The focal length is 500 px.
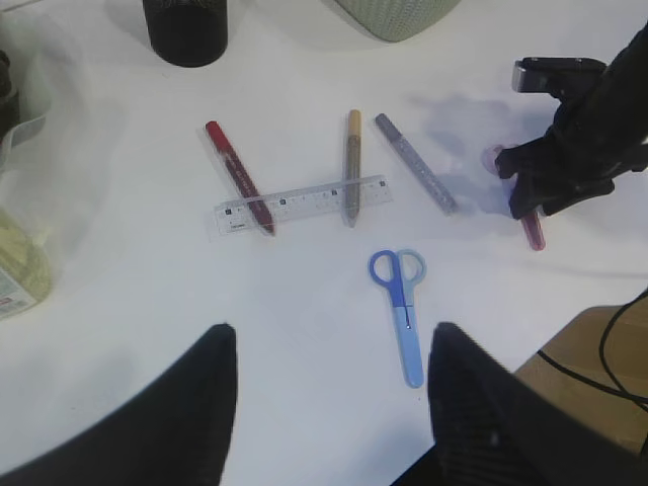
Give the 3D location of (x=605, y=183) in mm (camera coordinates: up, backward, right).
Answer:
(36, -416, 233)

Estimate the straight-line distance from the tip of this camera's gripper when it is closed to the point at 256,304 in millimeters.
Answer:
315

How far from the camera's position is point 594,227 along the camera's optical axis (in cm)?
51.7

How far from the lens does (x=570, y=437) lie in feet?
0.239

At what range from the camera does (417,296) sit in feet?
1.491

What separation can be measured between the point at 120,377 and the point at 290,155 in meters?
0.248

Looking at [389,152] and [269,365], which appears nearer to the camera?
[269,365]

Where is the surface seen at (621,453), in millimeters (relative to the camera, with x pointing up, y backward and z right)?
(-31, -69, 41)

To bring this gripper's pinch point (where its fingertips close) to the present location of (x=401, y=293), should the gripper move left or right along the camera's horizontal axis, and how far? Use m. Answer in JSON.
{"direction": "right", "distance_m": 0.067}

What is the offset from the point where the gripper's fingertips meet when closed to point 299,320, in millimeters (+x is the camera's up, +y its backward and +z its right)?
(-49, -307, -24)

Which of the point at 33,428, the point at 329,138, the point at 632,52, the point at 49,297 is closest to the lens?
the point at 632,52

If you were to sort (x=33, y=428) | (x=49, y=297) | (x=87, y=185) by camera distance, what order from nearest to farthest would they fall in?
1. (x=33, y=428)
2. (x=49, y=297)
3. (x=87, y=185)

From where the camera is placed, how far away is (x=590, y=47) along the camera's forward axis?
63.0 centimetres

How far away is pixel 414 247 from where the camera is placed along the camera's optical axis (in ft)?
1.554

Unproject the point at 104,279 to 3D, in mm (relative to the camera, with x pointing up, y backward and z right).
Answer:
(-44, -416, -182)

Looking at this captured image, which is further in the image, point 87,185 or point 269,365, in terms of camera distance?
point 87,185

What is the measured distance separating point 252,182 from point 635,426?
1197 millimetres

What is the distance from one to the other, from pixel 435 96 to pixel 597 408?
1.010 meters

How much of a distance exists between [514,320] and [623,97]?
8.33 inches

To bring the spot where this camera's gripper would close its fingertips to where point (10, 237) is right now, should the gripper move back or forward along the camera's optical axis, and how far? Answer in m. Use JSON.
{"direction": "forward", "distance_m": 0.218}

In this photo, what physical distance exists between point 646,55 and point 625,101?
0.034 metres

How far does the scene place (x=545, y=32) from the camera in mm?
627

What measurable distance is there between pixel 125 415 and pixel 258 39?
1.728 feet

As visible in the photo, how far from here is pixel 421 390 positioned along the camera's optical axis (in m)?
0.421

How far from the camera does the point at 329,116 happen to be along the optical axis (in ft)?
1.711

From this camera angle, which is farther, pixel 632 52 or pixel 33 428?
pixel 33 428

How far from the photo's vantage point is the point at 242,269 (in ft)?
1.436
